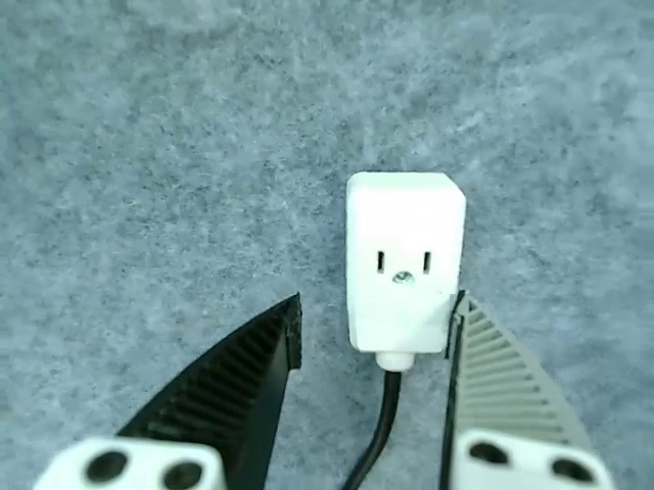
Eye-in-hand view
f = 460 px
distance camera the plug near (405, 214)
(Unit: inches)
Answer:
4.4 in.
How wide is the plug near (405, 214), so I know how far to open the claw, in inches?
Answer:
1.1 in.
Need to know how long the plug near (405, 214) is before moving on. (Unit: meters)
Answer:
0.057 m.
